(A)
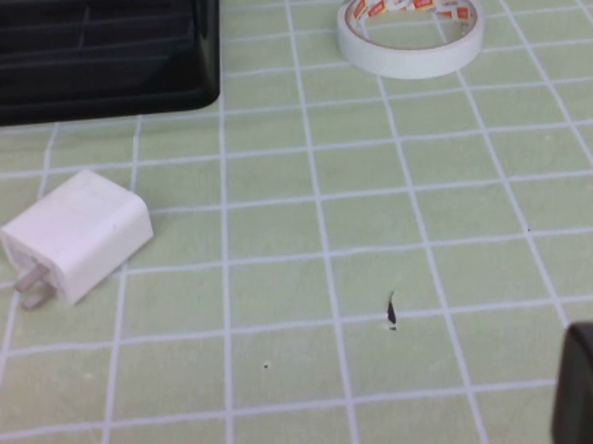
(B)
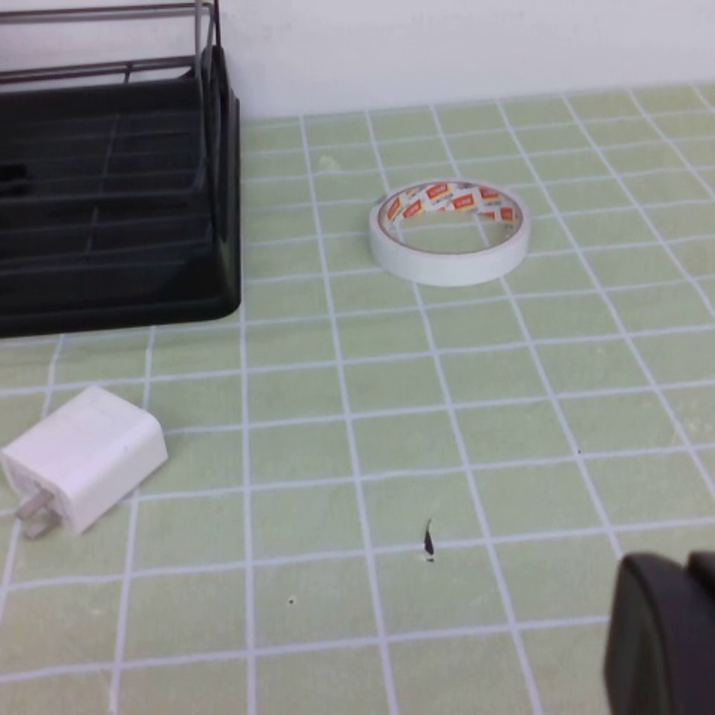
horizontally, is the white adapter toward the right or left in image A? left
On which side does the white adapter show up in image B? left
